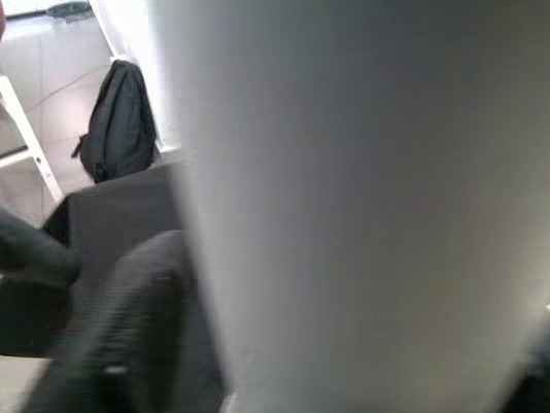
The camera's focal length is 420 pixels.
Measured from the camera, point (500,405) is 65 millimeters away.
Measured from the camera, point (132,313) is 65 millimeters away.
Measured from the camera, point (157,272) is 73 millimeters away.
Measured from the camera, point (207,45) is 47 millimeters away.
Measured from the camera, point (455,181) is 52 millimeters away.
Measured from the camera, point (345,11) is 43 millimeters away.
